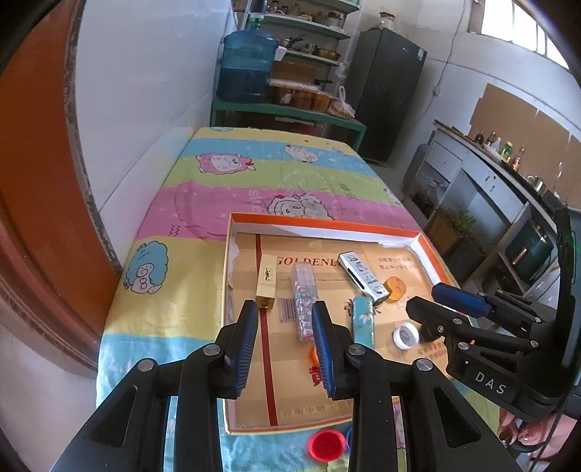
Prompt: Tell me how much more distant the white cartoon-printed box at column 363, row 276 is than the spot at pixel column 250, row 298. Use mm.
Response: 37

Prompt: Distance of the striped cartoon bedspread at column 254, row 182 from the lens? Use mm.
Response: 384

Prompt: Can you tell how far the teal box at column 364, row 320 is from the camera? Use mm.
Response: 211

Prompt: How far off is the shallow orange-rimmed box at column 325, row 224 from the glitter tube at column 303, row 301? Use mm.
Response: 123

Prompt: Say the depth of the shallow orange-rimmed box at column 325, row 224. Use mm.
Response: 290

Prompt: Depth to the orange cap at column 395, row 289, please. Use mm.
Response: 248

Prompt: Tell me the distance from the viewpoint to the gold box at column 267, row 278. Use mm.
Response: 215

